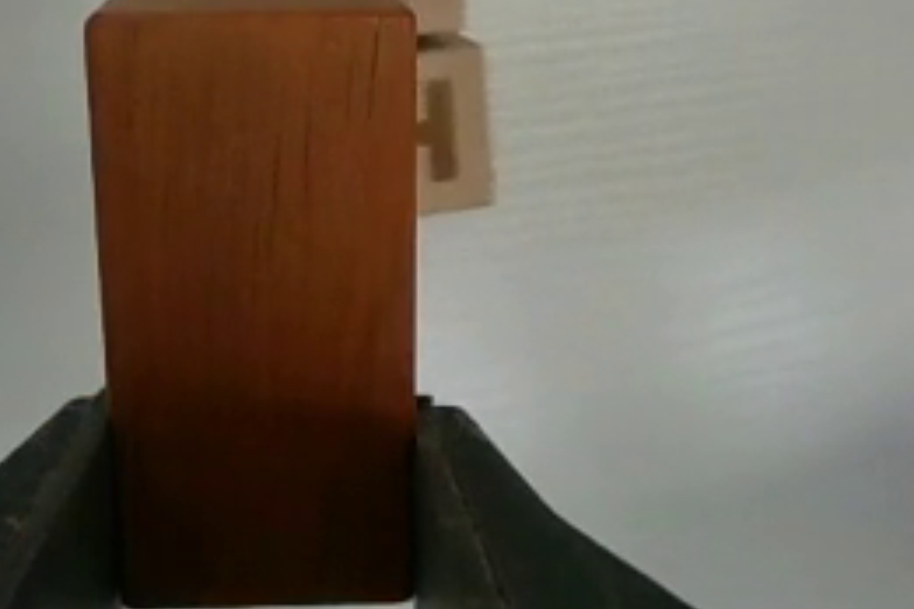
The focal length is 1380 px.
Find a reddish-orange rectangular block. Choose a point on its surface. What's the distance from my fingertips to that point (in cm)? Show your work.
Where the fingertips would meet: at (266, 424), depth ≈ 14.9 cm
Reddish-orange rectangular block: at (250, 103), depth ≈ 12.4 cm
Forward = object depth - fingertip depth = 12.4 - 14.9 = -2.5 cm
Right of the fingertips ≈ 0.0 cm
Down from the fingertips ≈ -3.2 cm
Distance = √(forward² + right² + down²) = √((-2.5)² + 0.0² + (-3.2)²) = 4.1 cm
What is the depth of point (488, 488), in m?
0.112
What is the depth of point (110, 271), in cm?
12.9
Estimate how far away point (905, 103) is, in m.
0.309
